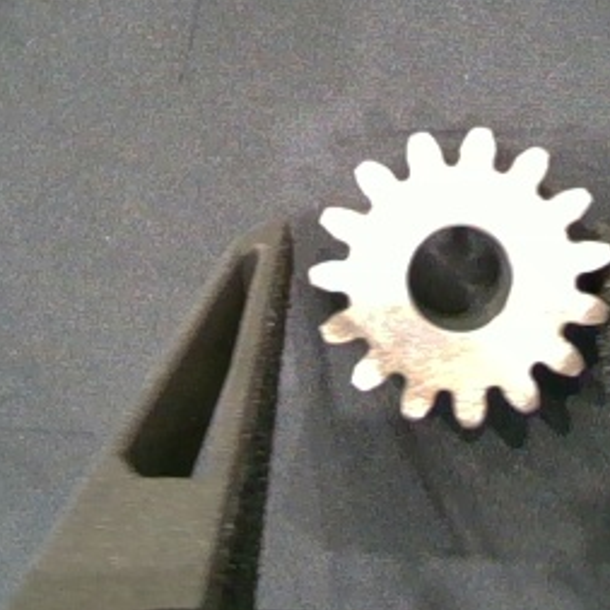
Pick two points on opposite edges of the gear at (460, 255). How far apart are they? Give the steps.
True size ~ 3.8 cm
Edges: (449, 395), (471, 131)
Size in the image = sqrt((471 - 449)**2 + (395 - 131)**2) = 265 px
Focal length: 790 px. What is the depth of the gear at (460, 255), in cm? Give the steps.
Distance from the camera = focal length * true size / size in the image = 790 * 3.8 / 265 = 11.3 cm
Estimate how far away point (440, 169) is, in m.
0.113
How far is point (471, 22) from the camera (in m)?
0.131
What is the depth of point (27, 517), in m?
0.140
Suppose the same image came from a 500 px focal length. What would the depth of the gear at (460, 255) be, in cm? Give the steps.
Distance from the camera = focal length * true size / size in the image = 500 * 3.8 / 265 = 7.2 cm
